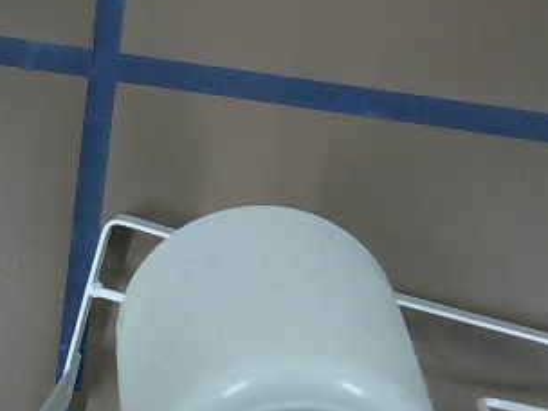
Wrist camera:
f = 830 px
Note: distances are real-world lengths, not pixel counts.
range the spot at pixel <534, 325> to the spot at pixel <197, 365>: 192 mm
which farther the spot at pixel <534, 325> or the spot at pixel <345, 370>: The spot at pixel <534, 325>
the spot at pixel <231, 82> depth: 292 mm
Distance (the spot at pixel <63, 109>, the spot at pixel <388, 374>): 184 mm
